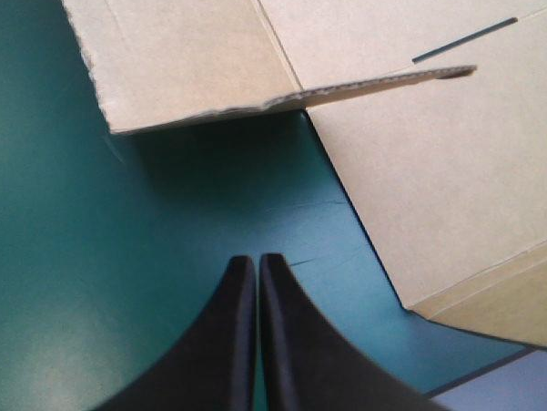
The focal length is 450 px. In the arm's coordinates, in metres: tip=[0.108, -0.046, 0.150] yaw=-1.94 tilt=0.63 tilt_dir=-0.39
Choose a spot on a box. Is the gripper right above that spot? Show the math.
Box: at (439, 156)
Going straight down, the gripper lands at: (254, 289)
Offset right in the picture ~ 0.088 m
Offset up in the picture ~ 0.059 m
Picture right, in the arm's axes = (cos(yaw), sin(yaw)) = (cos(-1.94), sin(-1.94)) = (-0.361, -0.933)
Picture up, in the arm's axes = (-sin(yaw), cos(yaw)) = (0.933, -0.361)
Move = offset right * picture right + offset up * picture up = 0.088 * (-0.361, -0.933) + 0.059 * (0.933, -0.361) = (0.023, -0.103) m
Target = tip + move = (0.108, -0.046) + (0.023, -0.103) = (0.131, -0.149) m
Distance to move = sqrt(0.023**2 + (-0.103)**2) = 0.106 m
Lined up (within 0.02 m)? 0.106 >= 0.02, so no
